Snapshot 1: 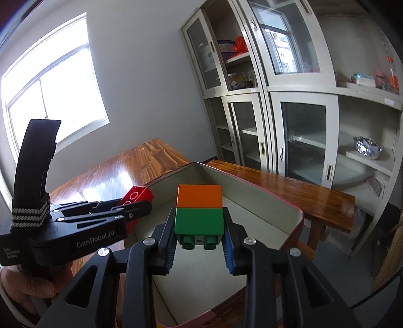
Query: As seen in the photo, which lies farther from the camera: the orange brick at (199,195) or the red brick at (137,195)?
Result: The red brick
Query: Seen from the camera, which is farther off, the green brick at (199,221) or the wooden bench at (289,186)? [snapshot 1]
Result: The wooden bench
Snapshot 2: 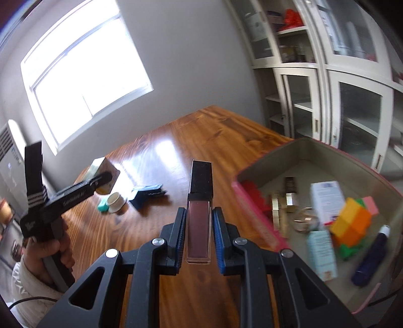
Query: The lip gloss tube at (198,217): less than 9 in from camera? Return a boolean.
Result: True
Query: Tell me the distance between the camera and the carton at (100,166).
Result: Around 8.8 in
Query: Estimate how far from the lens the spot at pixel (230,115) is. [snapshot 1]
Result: Around 49.6 in
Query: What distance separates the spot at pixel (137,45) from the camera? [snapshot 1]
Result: Around 41.6 in
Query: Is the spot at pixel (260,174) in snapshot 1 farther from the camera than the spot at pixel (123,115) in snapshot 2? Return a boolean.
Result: False
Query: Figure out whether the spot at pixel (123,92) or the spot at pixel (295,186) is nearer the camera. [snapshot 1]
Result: The spot at pixel (295,186)
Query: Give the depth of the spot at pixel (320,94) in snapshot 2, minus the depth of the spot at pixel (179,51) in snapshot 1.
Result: -22.9 in
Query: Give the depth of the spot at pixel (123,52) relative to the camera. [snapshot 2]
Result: Around 39.2 in
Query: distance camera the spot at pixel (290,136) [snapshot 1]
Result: Around 33.0 in
